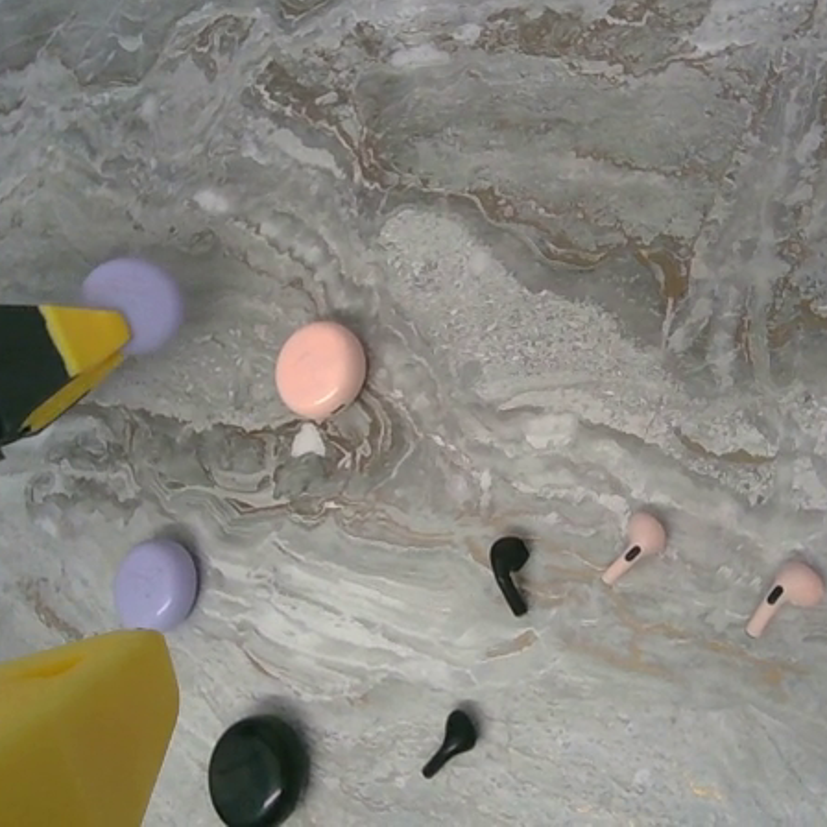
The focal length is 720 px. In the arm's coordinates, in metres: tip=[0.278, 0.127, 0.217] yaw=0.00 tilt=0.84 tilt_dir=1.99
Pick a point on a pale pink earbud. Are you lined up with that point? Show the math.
Pale pink earbud: at (796, 586)
Where the gripper would land if lowered vertically: (738, 618)
Error right in the image ~ 0.021 m
Error up in the image ~ 0.011 m
Image right, in the arm's axes = (cos(yaw), sin(yaw)) = (cos(0.00), sin(0.00)) = (1.000, 0.000)
Image up, in the arm's axes = (-sin(yaw), cos(yaw)) = (0.000, 1.000)
Move = error right * image right + error up * image up = 0.021 * (1.000, 0.000) + 0.011 * (0.000, 1.000) = (0.021, 0.011) m
New position = tip + move = (0.278, 0.127) + (0.021, 0.011) = (0.299, 0.138) m
Length of the move = sqrt(0.021**2 + 0.011**2) = 0.024 m
Lined up (within 0.02 m)? 0.024 >= 0.02, so no
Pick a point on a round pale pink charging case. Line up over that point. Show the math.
Round pale pink charging case: at (322, 366)
Where the gripper would land if lowered vertically: (738, 618)
Error right in the image ~ -0.184 m
Error up in the image ~ 0.117 m
Image right, in the arm's axes = (cos(yaw), sin(yaw)) = (cos(0.00), sin(0.00)) = (1.000, 0.000)
Image up, in the arm's axes = (-sin(yaw), cos(yaw)) = (0.000, 1.000)
Move = error right * image right + error up * image up = -0.184 * (1.000, 0.000) + 0.117 * (0.000, 1.000) = (-0.184, 0.117) m
New position = tip + move = (0.278, 0.127) + (-0.184, 0.117) = (0.094, 0.244) m
Length of the move = sqrt((-0.184)**2 + 0.117**2) = 0.218 m
Lined up to begin with (within 0.02 m)? 0.218 >= 0.02, so no
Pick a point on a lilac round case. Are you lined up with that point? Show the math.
Lilac round case: at (131, 287)
Where the gripper would land if lowered vertically: (738, 618)
Error right in the image ~ -0.256 m
Error up in the image ~ 0.151 m
Image right, in the arm's axes = (cos(yaw), sin(yaw)) = (cos(0.00), sin(0.00)) = (1.000, 0.000)
Image up, in the arm's axes = (-sin(yaw), cos(yaw)) = (0.000, 1.000)
Move = error right * image right + error up * image up = -0.256 * (1.000, 0.000) + 0.151 * (0.000, 1.000) = (-0.256, 0.151) m
New position = tip + move = (0.278, 0.127) + (-0.256, 0.151) = (0.022, 0.278) m
Length of the move = sqrt((-0.256)**2 + 0.151**2) = 0.297 m
Lined up (within 0.02 m)? 0.297 >= 0.02, so no
